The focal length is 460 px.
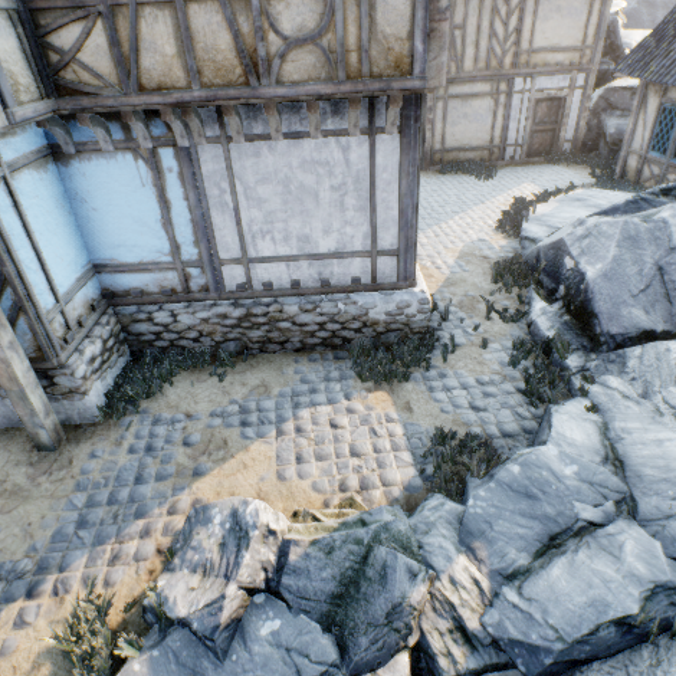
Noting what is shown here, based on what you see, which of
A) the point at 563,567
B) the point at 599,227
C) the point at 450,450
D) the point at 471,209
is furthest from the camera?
the point at 471,209

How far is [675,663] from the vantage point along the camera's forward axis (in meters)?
3.89

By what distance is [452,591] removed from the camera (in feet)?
14.3

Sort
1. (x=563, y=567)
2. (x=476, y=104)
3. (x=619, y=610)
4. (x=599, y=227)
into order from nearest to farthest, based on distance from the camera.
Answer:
(x=619, y=610) < (x=563, y=567) < (x=599, y=227) < (x=476, y=104)

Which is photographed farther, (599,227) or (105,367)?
(599,227)

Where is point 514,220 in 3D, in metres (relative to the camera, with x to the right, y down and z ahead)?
(4.40, -2.97, 11.28)

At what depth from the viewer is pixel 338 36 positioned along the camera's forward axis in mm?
4809

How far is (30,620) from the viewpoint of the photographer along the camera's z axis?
4.61 metres

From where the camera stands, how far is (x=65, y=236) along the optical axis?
6.34 meters

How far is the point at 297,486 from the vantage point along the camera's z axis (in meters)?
5.66

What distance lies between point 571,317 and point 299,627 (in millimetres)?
6376

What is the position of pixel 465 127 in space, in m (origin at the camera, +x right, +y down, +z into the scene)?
(4.43, -7.37, 15.47)

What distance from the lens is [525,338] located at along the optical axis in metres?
7.31

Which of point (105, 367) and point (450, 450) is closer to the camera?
point (450, 450)

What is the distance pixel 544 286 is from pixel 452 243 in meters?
2.86

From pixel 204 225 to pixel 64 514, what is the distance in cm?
406

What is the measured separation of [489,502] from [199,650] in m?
3.02

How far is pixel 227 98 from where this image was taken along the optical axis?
5.14 metres

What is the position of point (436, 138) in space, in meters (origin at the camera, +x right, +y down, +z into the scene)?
(3.44, -7.01, 15.58)

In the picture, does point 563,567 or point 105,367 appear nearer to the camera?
point 563,567

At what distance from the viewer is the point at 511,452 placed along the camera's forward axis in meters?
5.65

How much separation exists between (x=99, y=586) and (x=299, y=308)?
4.27 metres

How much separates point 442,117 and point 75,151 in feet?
41.6
